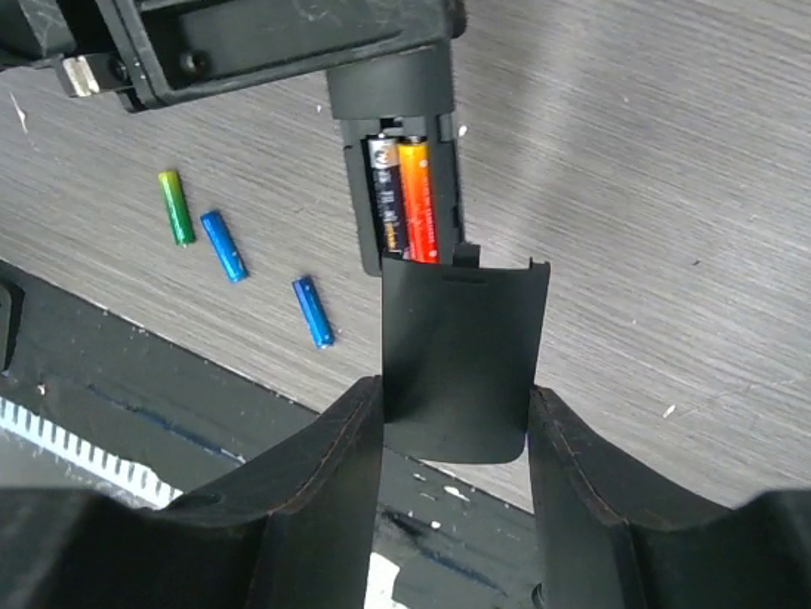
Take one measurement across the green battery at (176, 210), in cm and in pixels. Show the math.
Physical size ≈ 4.3 cm
Endpoints: (166, 170), (186, 245)
Size in the image = sqrt((186 - 166)^2 + (245 - 170)^2) = 78 px
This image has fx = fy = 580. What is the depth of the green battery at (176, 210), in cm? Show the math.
Depth = focal length * physical size / size in the image = 580 * 4.3 / 78 = 32.0 cm
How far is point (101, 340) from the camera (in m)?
0.383
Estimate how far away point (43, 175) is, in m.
0.358
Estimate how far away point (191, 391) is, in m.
0.379
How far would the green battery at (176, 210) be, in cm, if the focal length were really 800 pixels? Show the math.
Depth = focal length * physical size / size in the image = 800 * 4.3 / 78 = 44.1 cm
